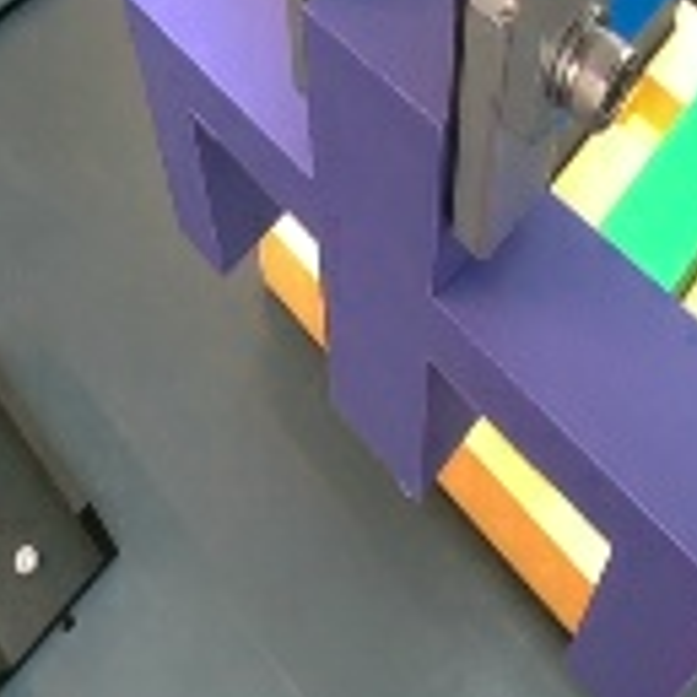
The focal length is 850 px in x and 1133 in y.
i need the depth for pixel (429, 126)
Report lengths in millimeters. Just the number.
128
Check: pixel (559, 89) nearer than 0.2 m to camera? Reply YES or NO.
YES
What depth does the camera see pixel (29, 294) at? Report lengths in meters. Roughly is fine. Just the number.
0.45
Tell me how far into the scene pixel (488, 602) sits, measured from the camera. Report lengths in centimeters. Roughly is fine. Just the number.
38
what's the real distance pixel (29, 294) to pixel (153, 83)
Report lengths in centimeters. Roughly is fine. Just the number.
27
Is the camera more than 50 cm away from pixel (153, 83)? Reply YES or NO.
NO
